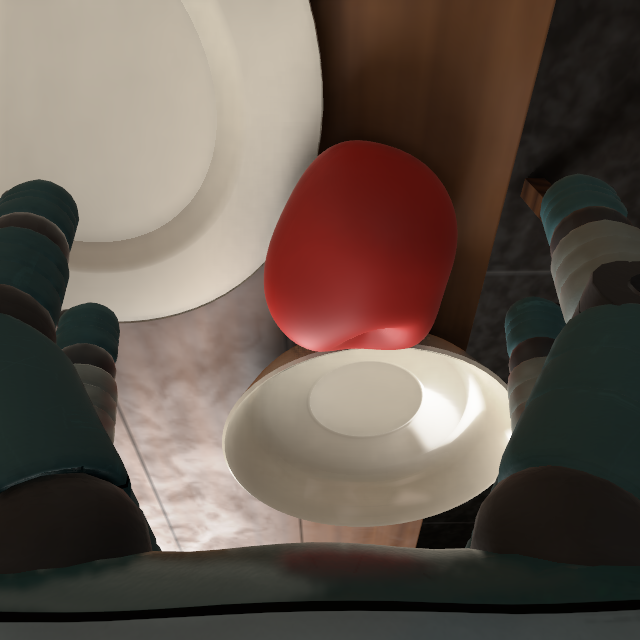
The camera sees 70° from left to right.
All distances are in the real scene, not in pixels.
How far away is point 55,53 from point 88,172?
0.05m

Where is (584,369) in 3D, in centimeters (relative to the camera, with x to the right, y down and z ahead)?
(3.4, 0.6, 5.8)

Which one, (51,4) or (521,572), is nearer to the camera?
(521,572)

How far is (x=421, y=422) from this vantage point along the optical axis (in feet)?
1.11

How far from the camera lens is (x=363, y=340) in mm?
222

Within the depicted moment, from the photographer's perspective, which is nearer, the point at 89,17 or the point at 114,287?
the point at 89,17

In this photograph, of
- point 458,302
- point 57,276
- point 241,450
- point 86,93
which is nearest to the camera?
point 57,276

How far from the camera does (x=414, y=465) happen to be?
35.6cm

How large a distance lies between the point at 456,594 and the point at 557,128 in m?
1.18

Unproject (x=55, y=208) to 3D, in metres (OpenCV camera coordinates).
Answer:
(-0.060, -0.025, 0.103)

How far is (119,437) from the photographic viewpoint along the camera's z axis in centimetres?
36.1

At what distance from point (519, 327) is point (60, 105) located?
0.21 m

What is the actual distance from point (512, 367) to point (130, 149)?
19.3 cm

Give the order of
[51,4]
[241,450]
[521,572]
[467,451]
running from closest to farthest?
[521,572] → [51,4] → [241,450] → [467,451]

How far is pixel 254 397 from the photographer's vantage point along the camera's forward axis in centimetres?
29.7

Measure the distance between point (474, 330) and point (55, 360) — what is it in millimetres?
1388

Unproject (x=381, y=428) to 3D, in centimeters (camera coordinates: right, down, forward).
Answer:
(4.7, 8.2, 34.6)

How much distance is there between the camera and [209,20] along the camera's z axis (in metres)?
0.18

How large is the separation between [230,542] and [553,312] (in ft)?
1.45

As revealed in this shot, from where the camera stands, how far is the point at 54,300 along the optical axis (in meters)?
0.08

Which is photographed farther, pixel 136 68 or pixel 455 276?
pixel 455 276

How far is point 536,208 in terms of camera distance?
39.90 inches

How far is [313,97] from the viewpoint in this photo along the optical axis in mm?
192
